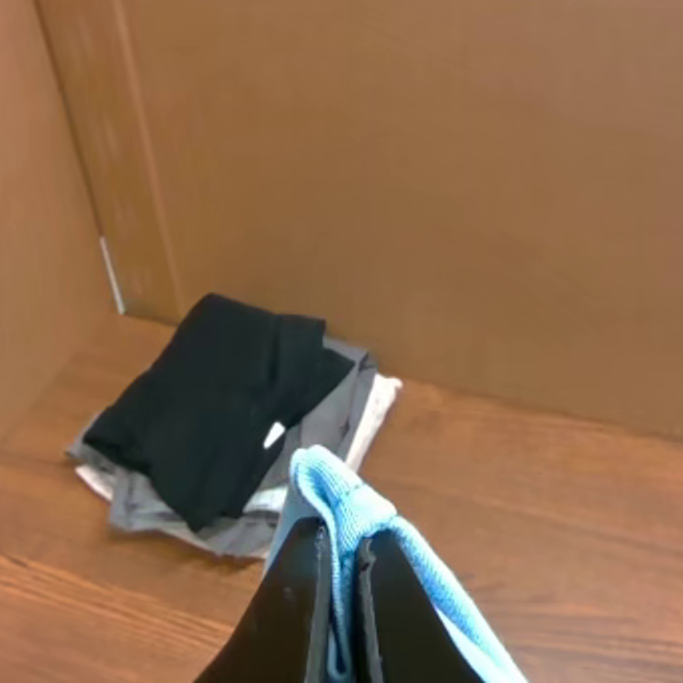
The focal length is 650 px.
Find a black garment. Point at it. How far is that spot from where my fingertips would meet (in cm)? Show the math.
Where the fingertips would meet: pixel (341, 554), depth ~ 9.5 cm
Black garment: pixel (241, 373), depth ~ 69.4 cm
Forward = object depth - fingertip depth = 69.4 - 9.5 = 59.9 cm
Right of the fingertips ~ -11.3 cm
Down from the fingertips ~ 1.9 cm
Total distance = sqrt(forward**2 + right**2 + down**2) = sqrt(59.9**2 + (-11.3)**2 + 1.9**2) = 61.0 cm
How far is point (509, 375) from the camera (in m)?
0.83
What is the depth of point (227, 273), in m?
0.85
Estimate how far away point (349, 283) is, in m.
0.80
